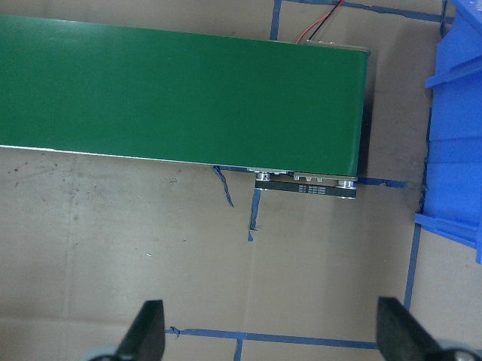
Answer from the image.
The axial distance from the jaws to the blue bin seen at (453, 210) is 27.1 cm.
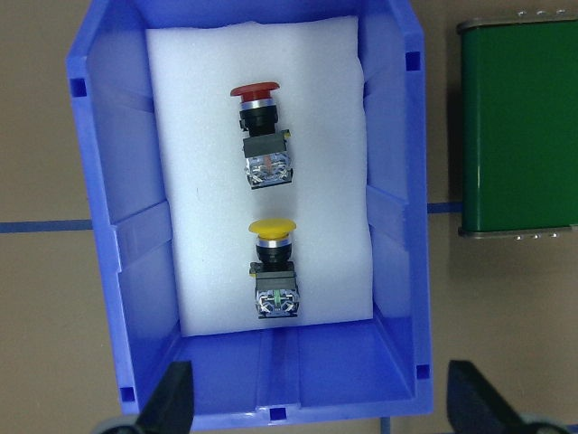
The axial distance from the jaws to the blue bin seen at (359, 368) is 13.9 cm.
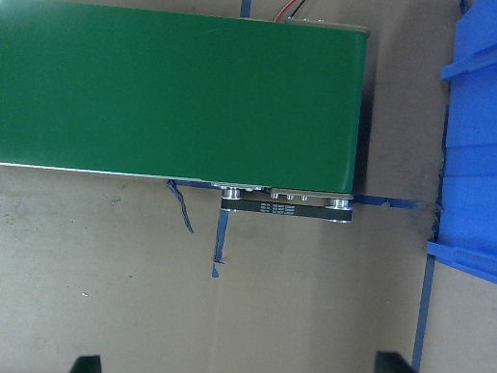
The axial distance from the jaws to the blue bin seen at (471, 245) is 27.4 cm.
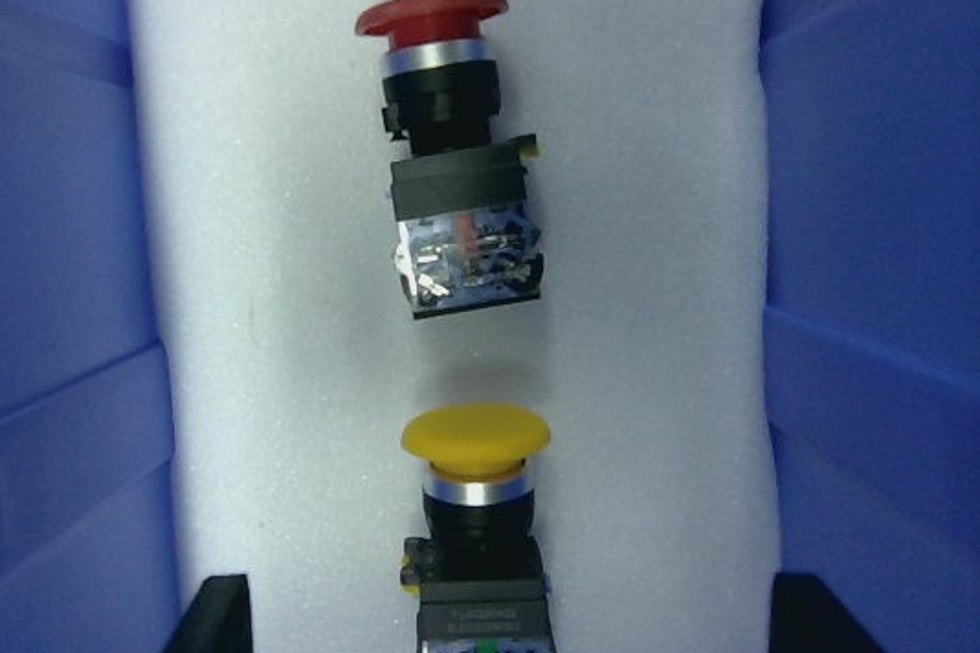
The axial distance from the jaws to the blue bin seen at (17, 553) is 0.8 cm.
